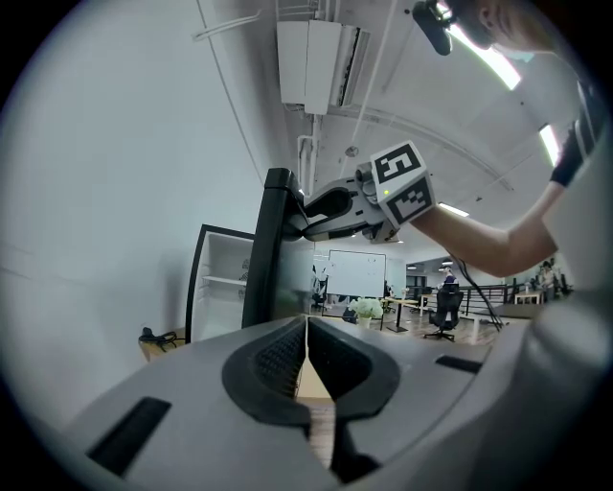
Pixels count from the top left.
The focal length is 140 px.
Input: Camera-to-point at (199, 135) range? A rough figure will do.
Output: 55cm
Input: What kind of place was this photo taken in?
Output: It looks like an indoor office or lab space with white walls, a whiteboard and desks.
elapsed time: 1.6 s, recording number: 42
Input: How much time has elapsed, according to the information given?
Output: The elapsed time is 1.6 s.
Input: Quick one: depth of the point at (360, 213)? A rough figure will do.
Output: 20cm
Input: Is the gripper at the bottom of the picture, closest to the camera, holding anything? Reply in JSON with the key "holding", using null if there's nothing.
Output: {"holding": null}
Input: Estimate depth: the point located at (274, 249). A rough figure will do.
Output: 14cm
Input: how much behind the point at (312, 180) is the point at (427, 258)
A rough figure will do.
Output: 223cm
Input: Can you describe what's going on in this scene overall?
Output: A wide, fisheye view shows a bright indoor workspace with a white wall on the left and long ceiling lights. A person on the right is reaching out with a hand-held gripper that has black-and-white square markers on it, next to a dark-edged door of an open white cabinet or small fridge. A whiteboard, desks and an office chair are visible in the background.
